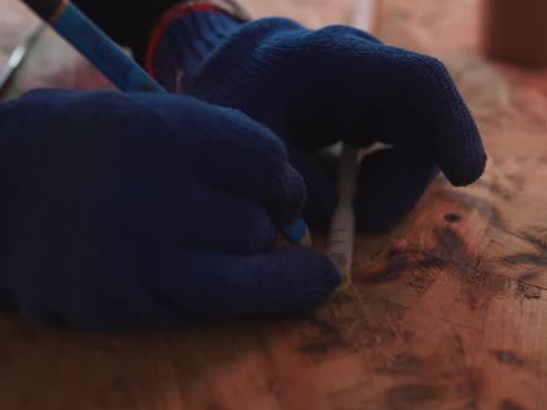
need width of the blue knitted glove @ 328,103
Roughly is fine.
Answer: The blue knitted glove @ 328,103 has a width of 8 cm.
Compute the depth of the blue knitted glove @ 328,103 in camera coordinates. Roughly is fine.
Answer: The blue knitted glove @ 328,103 is at a depth of 44 cm.
